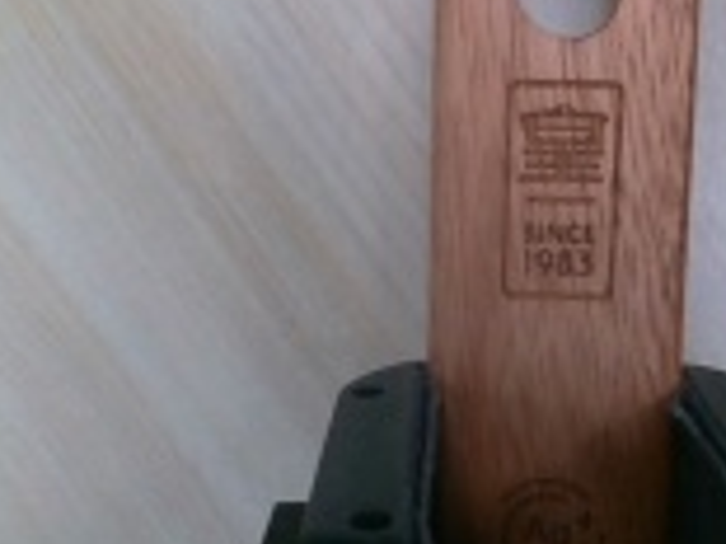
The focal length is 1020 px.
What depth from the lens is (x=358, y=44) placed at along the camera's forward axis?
11.5cm

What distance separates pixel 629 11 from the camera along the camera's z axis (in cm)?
7.5

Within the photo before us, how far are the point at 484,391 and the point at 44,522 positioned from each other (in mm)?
67

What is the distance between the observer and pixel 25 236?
0.400 ft

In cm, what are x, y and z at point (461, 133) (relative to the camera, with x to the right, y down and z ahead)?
(0.8, -1.0, 7.9)

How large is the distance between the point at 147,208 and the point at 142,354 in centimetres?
1.7

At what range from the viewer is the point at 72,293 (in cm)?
12.1

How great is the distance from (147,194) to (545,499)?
0.061m

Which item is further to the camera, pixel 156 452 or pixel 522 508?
pixel 156 452

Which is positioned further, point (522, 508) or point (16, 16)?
point (16, 16)

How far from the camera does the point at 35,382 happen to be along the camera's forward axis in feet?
0.400

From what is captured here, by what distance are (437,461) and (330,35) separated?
0.179 feet

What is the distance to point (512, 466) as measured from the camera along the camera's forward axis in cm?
8.0

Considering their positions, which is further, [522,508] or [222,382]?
[222,382]

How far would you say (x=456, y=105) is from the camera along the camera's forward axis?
79mm

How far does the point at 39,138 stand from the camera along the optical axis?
4.78 inches

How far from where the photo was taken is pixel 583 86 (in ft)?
0.249

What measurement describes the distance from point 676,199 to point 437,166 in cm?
1.9

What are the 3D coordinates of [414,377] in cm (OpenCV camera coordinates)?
(0.4, 0.9, 8.6)

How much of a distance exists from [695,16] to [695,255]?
39mm

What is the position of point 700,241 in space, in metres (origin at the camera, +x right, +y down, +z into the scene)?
(0.037, -0.003, 0.108)
